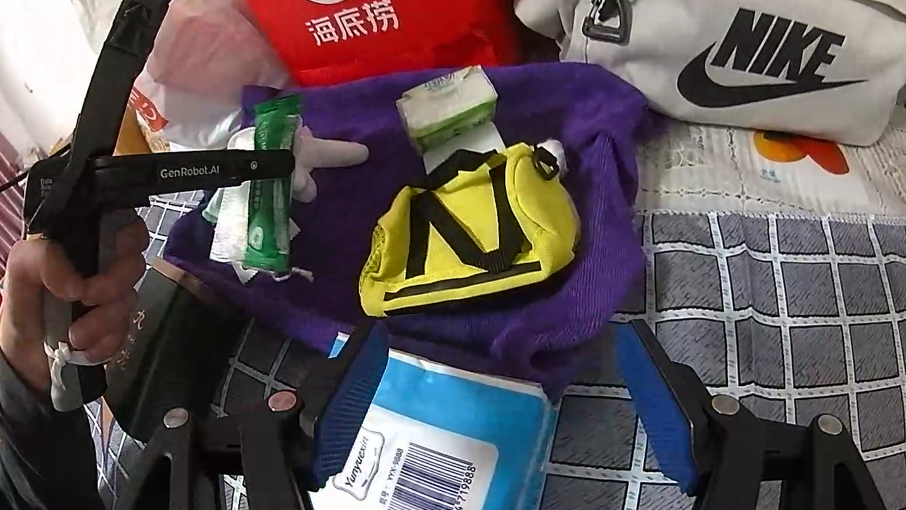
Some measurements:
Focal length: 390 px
Starting above the sachet at (269, 195), does the gripper need to move left in the image to reach the yellow pouch?
A) no B) yes
Answer: A)
If I'm facing the camera, should I look to my left or right of the tissue pack at (446, 102) to find the sachet at (269, 195)?
A) left B) right
Answer: B)
If the true camera distance of the blue wipes pack at (425, 483) were mistakenly recorded as the distance of the sachet at (269, 195), would the recorded value for the sachet at (269, 195) be too high or too low?
A) too high B) too low
Answer: B)
